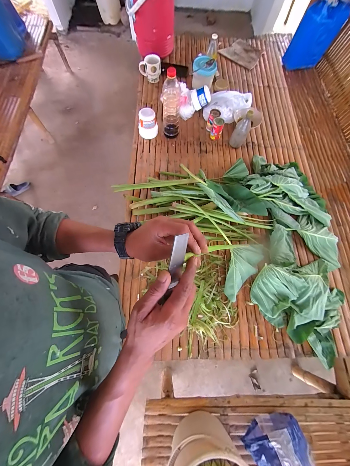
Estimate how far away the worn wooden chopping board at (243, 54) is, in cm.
110.8
